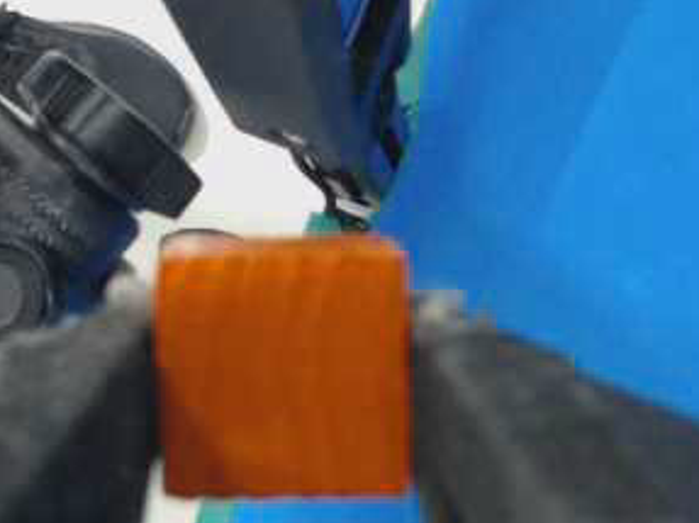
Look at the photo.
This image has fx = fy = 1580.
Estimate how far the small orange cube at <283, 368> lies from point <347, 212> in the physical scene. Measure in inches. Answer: roughly 11.0 in
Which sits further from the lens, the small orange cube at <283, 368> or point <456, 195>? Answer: point <456, 195>
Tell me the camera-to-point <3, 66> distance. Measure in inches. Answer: roughly 55.5 in
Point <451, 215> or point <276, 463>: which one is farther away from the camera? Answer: point <451, 215>
